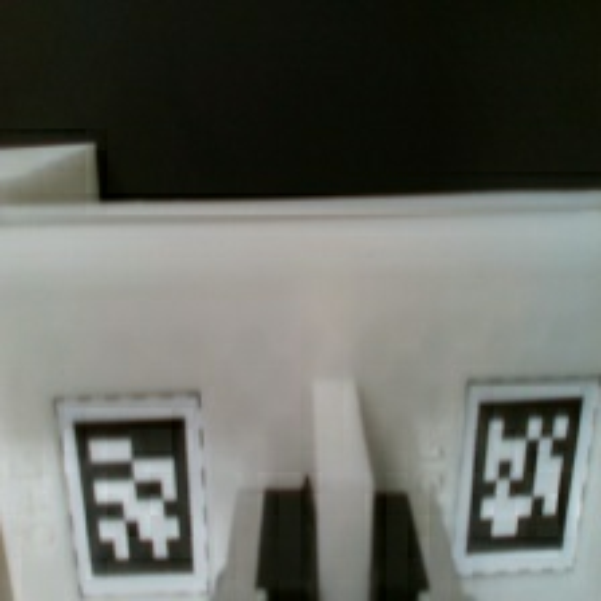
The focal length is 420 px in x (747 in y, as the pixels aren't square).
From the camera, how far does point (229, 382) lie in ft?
0.346

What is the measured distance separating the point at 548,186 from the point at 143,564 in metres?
0.140

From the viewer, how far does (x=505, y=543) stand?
0.118 m

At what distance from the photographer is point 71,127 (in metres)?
0.125

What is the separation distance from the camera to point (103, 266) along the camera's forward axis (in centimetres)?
9.8

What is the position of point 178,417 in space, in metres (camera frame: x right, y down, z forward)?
(-0.032, 0.017, 0.107)

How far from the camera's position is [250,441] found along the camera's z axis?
109 millimetres

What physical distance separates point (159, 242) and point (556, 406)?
0.102 meters

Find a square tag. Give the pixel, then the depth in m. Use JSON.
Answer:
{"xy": [130, 484], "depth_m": 0.110}

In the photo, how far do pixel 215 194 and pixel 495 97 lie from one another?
0.089 metres

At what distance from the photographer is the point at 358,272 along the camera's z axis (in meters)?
0.101

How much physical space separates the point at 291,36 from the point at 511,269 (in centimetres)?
7.1

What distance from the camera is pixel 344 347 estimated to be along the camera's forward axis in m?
0.105

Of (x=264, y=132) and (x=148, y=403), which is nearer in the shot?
(x=148, y=403)

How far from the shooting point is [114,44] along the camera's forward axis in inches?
4.82

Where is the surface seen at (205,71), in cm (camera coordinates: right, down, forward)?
(-2.9, -3.7, 12.6)

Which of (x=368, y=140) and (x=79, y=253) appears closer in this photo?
(x=79, y=253)
